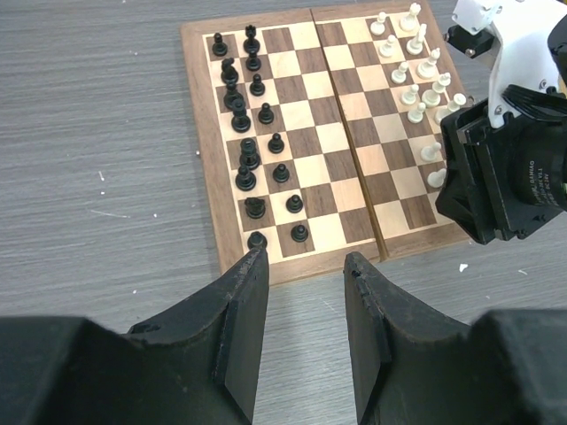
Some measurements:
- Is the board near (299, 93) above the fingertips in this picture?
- yes
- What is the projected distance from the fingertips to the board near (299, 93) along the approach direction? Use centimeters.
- 26.4 centimeters
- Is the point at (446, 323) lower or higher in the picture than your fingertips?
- lower
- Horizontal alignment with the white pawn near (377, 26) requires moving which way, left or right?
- right
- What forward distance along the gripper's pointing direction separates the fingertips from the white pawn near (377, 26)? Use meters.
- 0.352 meters
